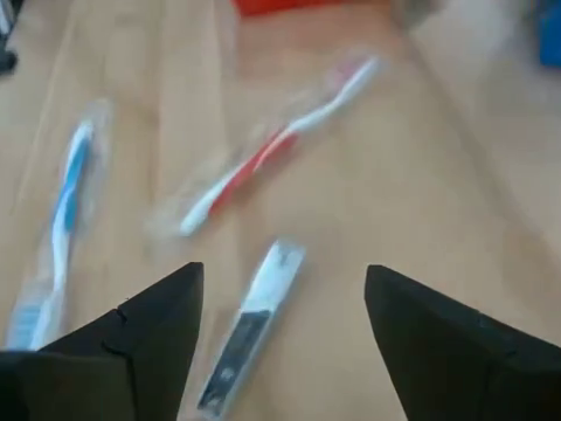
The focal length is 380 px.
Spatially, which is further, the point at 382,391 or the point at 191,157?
the point at 191,157

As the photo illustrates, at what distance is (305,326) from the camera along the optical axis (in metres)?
0.169

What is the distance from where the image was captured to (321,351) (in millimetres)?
163

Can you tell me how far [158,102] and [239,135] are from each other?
0.235 feet

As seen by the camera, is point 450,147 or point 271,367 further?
point 450,147

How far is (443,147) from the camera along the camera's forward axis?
217 millimetres

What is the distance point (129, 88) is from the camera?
0.274 m

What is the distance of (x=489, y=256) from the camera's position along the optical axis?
7.07 inches

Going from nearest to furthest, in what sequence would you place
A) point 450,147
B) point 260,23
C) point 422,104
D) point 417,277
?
point 417,277 → point 450,147 → point 422,104 → point 260,23

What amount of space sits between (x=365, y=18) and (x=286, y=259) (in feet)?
0.706

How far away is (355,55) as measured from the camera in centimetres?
26.9

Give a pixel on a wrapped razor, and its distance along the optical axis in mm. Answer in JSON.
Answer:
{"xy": [249, 322], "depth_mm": 162}

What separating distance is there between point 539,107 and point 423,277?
0.134m

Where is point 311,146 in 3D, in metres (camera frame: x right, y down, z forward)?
(0.018, -0.038, 0.226)

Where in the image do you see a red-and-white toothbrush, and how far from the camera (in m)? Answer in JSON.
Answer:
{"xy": [277, 140], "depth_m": 0.221}

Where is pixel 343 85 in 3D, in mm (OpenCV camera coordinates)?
(39, -77, 238)

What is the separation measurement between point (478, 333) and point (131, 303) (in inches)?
2.58

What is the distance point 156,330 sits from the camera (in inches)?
2.69

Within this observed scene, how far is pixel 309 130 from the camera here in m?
0.233
